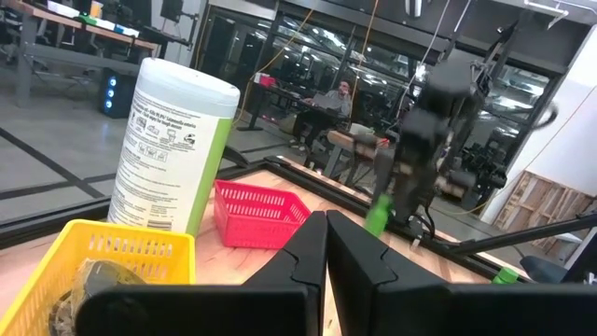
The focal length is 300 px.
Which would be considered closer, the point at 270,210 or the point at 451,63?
the point at 451,63

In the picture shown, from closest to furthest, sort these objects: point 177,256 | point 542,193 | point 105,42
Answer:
point 177,256, point 105,42, point 542,193

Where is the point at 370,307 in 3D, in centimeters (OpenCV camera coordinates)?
(1.4, 2.8, 6.1)

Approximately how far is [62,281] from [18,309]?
7.3cm

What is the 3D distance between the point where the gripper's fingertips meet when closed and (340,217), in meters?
0.013

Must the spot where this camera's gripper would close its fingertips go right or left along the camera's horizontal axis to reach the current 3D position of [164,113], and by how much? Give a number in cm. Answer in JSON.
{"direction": "left", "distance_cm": 14.4}

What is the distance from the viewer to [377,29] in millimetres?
3675

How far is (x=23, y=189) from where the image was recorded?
1.668m

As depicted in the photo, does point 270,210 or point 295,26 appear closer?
point 270,210

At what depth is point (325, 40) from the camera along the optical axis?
3.902m

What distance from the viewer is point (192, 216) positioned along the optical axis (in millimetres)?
357

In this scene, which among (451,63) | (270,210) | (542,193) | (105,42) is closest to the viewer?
(451,63)

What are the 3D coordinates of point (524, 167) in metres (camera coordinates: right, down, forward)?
(2.610, -0.040, 3.486)

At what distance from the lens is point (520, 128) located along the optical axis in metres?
3.468

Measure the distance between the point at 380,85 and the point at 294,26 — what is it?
140.2 centimetres

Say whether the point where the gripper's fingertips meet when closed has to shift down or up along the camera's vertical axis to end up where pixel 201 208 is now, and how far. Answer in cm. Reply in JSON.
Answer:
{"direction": "down", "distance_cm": 2.6}

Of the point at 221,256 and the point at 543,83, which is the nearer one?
the point at 221,256

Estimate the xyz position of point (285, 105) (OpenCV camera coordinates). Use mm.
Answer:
(-204, -894, 4163)

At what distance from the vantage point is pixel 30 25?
8.543 ft

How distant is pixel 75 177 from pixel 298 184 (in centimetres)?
186.7

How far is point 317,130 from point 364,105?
66.6cm

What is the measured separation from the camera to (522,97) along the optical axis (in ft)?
11.272

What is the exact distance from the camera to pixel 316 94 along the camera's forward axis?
155.06 inches

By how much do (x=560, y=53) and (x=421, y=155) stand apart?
4135mm

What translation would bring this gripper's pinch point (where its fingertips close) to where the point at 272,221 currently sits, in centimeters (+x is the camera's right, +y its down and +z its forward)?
(-4.9, 5.2, 31.7)

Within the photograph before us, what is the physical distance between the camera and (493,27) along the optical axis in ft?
11.137

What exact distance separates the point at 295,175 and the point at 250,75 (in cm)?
378.9
